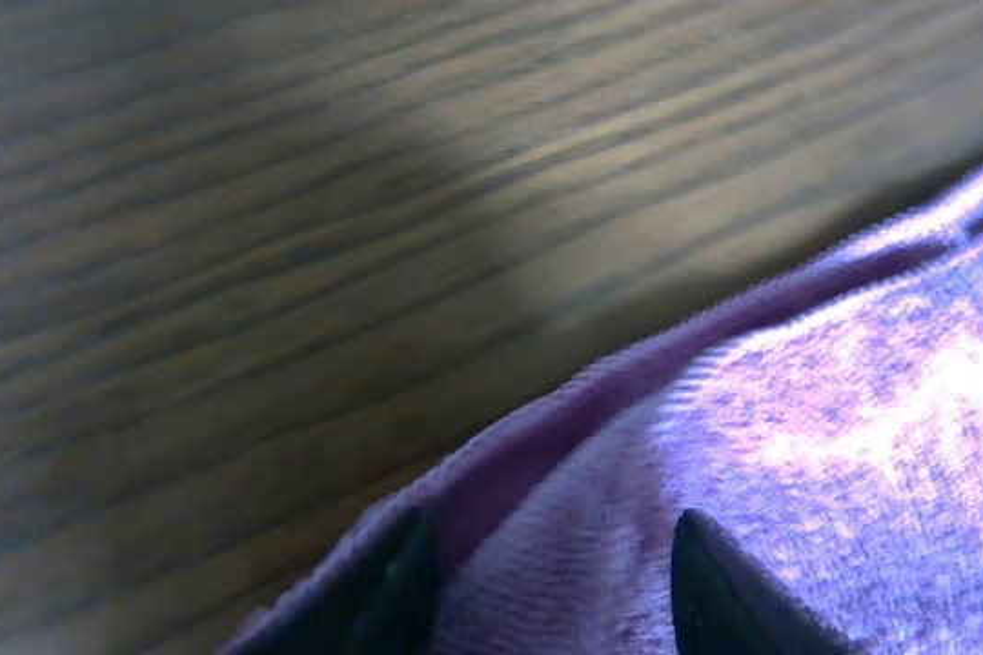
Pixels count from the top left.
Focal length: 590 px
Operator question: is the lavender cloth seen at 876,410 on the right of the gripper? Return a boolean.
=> True
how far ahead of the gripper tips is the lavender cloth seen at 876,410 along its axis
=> Still 2.8 cm.
